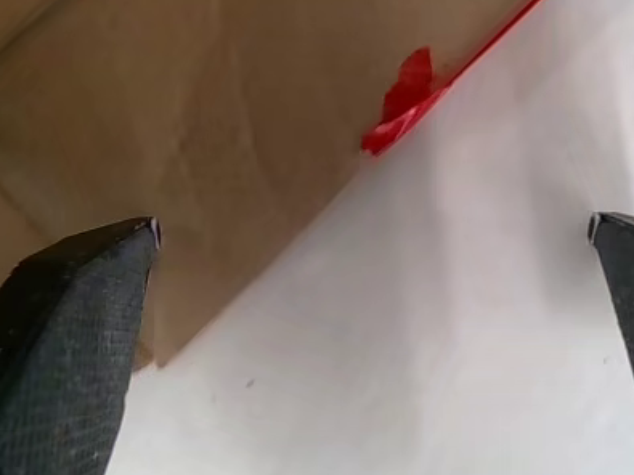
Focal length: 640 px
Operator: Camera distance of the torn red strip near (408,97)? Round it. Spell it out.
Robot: eleven centimetres
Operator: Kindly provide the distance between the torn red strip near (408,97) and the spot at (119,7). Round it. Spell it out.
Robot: five centimetres
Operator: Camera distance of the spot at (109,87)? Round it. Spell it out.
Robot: eleven centimetres
